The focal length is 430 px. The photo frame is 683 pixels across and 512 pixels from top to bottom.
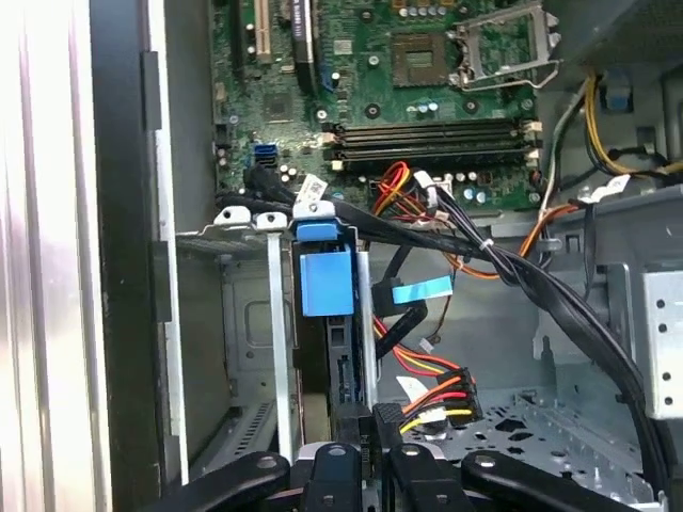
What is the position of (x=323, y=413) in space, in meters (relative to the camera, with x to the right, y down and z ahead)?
(-0.006, 0.065, 0.180)

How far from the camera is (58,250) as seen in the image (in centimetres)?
33.6

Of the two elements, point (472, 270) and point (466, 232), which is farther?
point (472, 270)

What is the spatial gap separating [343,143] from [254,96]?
0.078m

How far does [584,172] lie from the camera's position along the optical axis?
32.9cm

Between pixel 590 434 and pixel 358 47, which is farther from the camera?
pixel 358 47

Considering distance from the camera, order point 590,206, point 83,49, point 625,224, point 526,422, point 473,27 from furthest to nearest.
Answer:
1. point 83,49
2. point 473,27
3. point 526,422
4. point 590,206
5. point 625,224

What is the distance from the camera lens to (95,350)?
1.097 ft

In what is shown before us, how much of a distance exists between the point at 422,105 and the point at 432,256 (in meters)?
0.116

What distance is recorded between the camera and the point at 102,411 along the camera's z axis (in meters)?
0.333

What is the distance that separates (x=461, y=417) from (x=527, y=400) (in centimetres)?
16.7

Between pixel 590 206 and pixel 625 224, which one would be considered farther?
pixel 590 206

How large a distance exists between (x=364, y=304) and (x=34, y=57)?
13.81 inches

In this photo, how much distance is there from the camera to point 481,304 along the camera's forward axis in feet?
1.101

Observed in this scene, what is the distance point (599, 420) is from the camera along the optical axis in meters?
0.270

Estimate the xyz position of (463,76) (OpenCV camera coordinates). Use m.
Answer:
(0.095, -0.140, 0.319)

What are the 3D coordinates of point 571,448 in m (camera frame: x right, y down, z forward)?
(0.131, 0.106, 0.236)

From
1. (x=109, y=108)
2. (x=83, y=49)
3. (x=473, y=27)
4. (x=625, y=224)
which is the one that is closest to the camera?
(x=109, y=108)

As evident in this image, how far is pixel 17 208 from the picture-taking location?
335mm

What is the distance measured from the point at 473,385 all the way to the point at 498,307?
0.504ft

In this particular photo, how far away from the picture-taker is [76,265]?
33.6 cm

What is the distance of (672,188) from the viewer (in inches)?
7.55

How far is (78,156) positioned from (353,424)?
32.2 cm
